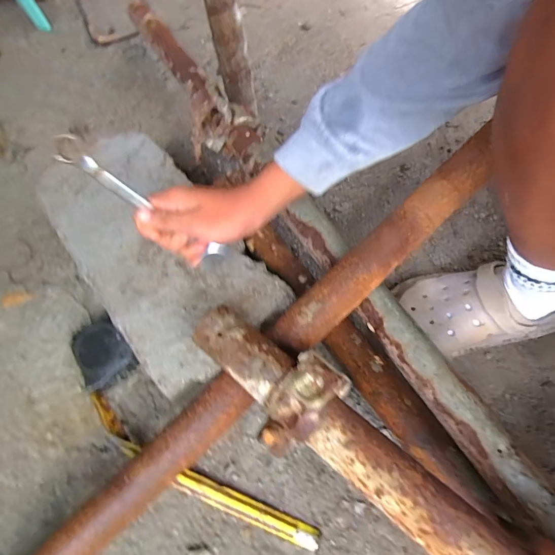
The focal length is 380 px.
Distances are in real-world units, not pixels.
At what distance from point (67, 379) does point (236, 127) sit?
1.436ft

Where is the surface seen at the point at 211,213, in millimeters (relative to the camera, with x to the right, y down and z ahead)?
(-64, -62, 376)

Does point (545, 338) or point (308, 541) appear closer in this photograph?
point (308, 541)

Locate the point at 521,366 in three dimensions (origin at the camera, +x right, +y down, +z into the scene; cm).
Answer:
(32.6, 11.9, 51.4)

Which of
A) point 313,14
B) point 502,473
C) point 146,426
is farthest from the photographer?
point 313,14

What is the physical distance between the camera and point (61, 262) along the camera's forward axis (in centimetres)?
62.0

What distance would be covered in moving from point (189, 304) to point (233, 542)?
279 mm

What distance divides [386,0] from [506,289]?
82.8cm

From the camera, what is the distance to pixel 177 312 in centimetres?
44.5

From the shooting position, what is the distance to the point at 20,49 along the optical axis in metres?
0.897

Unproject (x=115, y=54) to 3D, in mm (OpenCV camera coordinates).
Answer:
(-363, -499, 862)

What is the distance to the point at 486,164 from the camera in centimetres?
41.3

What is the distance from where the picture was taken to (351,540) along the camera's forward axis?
43.9cm

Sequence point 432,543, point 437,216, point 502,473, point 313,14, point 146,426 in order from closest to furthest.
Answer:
point 432,543 < point 502,473 < point 437,216 < point 146,426 < point 313,14

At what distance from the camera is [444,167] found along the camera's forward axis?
429mm

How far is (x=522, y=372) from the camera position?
1.676ft

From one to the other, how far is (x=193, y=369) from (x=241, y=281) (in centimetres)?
11.4

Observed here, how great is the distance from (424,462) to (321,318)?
0.612 ft

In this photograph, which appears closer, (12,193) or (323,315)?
(323,315)

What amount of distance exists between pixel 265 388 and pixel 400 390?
0.182 m

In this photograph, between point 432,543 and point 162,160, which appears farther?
point 162,160

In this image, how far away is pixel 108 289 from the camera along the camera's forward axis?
0.466m

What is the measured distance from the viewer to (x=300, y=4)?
3.057 feet
